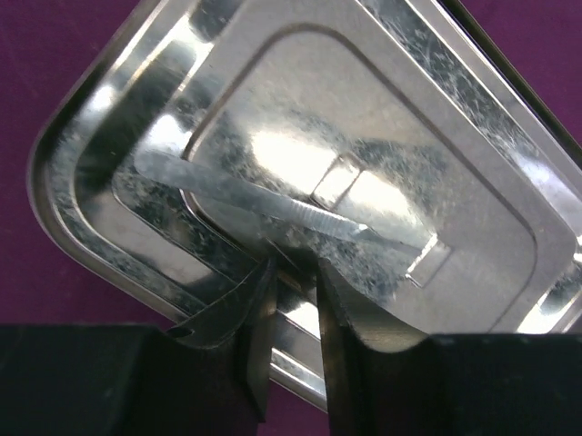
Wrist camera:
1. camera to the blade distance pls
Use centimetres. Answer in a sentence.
It's 13 cm away.
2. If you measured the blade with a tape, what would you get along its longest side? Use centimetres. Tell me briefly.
12 cm, roughly.
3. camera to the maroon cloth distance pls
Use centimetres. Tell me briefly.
12 cm from the camera.
